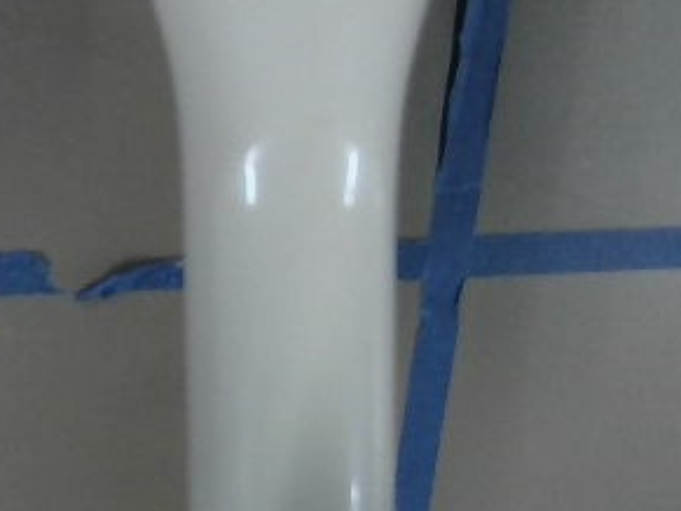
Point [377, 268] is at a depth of 122 mm.
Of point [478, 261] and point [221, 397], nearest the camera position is point [221, 397].
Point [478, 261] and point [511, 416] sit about 42 mm from each other.
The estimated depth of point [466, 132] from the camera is 225 mm.
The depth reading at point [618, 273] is 248 mm.
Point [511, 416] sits 258 mm from the camera.
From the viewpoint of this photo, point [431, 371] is 248 mm away.
